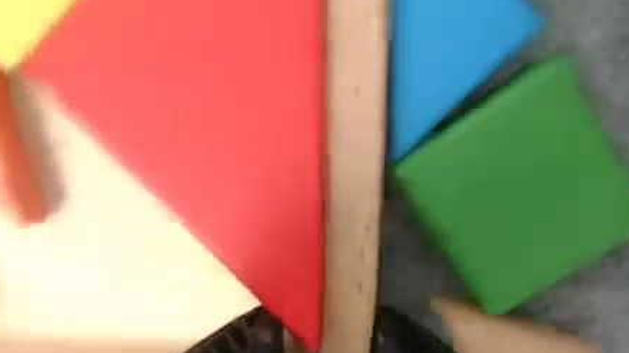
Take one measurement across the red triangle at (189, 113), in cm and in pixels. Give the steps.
True span ≈ 4.5 cm
Edge pixels: (73, 113), (323, 115)
Span in the image = √((323 - 73)² + (115 - 113)²) = 250 px
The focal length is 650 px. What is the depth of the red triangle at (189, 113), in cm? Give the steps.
Depth = focal length × true span / span in the image = 650 × 4.5 / 250 = 11.7 cm
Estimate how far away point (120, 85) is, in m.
0.115
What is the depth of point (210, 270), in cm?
13.3
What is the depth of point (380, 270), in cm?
13.3
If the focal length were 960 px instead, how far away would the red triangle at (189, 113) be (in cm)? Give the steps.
Depth = focal length × true span / span in the image = 960 × 4.5 / 250 = 17.3 cm
